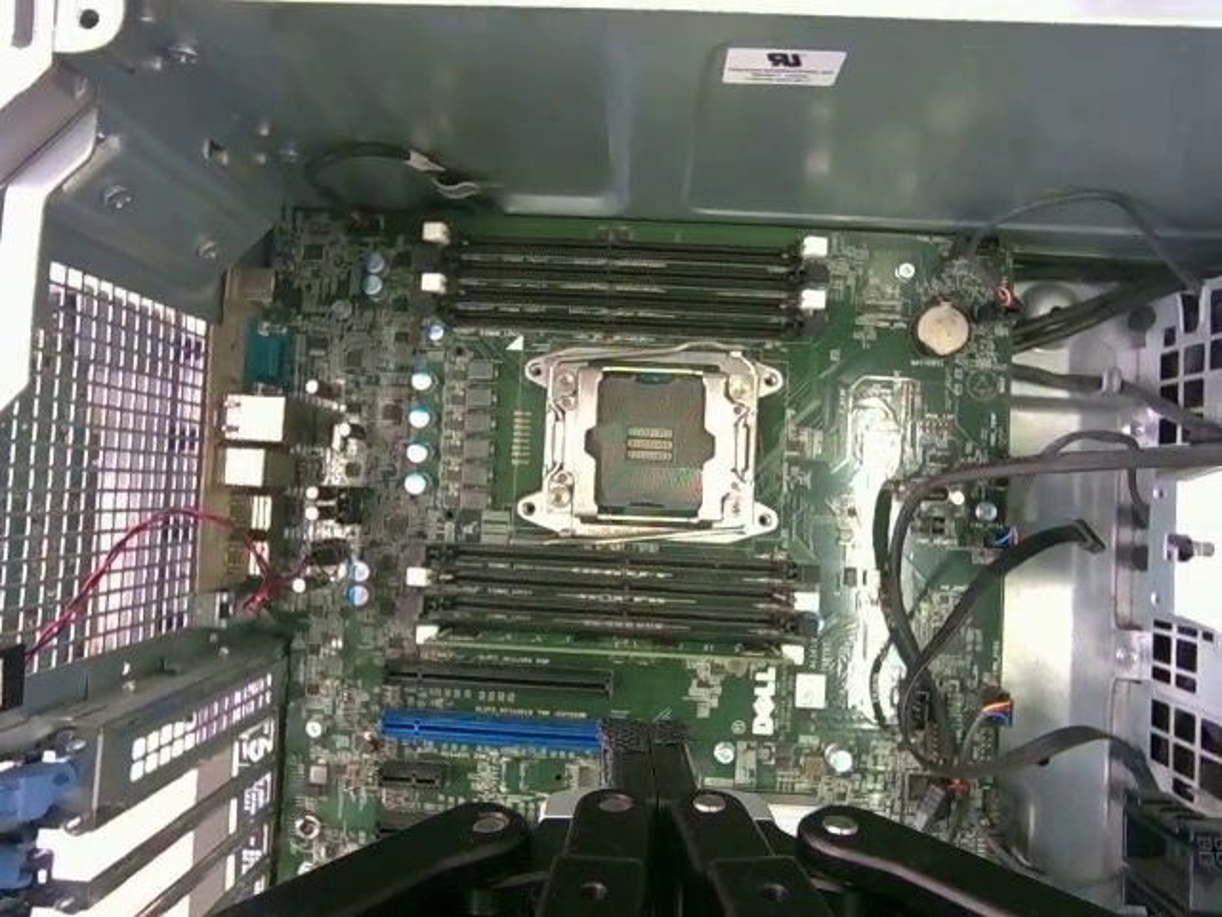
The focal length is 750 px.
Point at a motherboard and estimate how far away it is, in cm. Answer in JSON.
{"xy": [596, 459], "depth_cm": 30.3}
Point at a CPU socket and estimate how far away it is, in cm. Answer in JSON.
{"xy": [652, 428], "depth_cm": 30.3}
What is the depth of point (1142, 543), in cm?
31.2
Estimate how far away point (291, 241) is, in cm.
31.5
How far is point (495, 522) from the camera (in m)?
0.307
